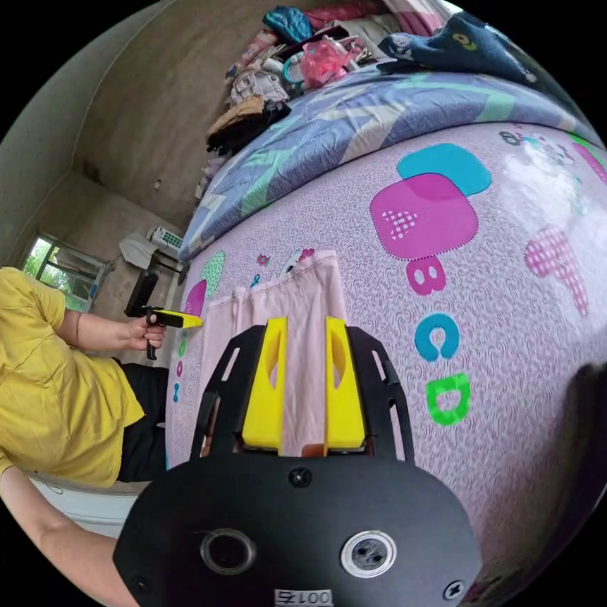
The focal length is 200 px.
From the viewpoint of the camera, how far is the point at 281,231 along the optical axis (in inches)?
14.28

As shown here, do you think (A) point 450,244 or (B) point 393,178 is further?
(B) point 393,178

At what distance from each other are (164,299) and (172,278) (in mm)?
331

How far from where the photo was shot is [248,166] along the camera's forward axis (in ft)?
1.704

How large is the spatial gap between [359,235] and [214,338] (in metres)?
0.319

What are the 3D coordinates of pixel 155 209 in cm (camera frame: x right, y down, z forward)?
(-217.9, -146.6, 231.5)

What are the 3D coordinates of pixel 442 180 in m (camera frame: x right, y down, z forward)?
(0.187, -0.171, 0.203)

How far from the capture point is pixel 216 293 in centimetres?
42.5

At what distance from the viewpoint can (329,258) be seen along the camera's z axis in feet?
0.871

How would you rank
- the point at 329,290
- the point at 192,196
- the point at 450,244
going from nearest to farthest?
the point at 450,244
the point at 329,290
the point at 192,196

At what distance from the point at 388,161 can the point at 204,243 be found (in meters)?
0.529

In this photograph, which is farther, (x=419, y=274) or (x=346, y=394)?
(x=419, y=274)

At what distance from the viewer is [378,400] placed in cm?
6.8

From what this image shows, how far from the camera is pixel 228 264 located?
443mm

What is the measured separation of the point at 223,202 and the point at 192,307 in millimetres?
303

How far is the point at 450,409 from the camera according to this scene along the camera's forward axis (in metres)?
0.127

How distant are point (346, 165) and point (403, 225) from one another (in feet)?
0.669

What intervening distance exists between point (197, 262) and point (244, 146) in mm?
562

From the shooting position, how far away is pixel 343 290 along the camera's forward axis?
23.7 centimetres

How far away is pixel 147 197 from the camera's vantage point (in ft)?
6.952

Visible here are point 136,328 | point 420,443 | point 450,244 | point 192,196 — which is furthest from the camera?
point 192,196

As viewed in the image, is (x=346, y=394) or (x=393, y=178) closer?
(x=346, y=394)

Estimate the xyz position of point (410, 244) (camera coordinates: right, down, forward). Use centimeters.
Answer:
(12.2, -6.8, 20.5)
